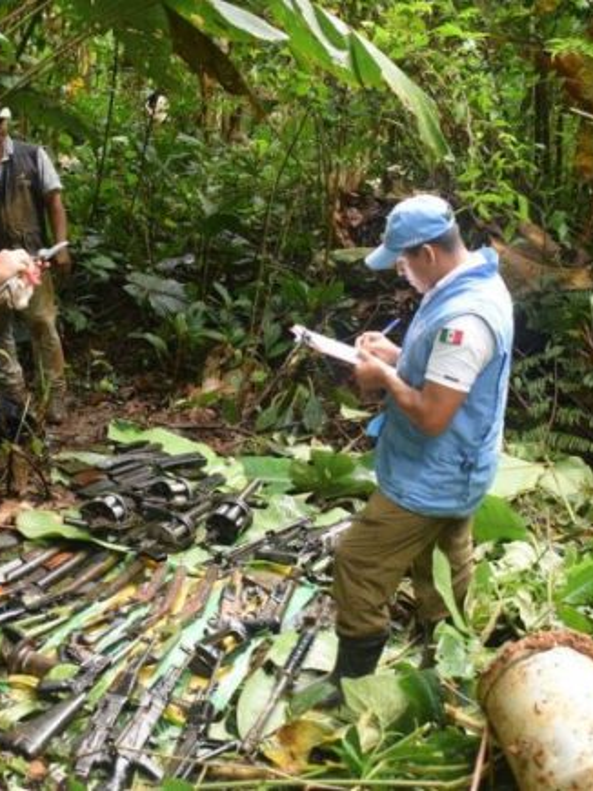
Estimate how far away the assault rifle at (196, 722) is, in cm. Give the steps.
Edge pixels: (219, 668), (175, 779)
Actual size ≈ 38.0 cm
Apparent size = √((219 - 175)² + (779 - 668)²) = 119 px
Focal length ≈ 1100 px
Depth = focal length · actual size / apparent size = 1100 · 38.0 / 119 = 351.3 cm
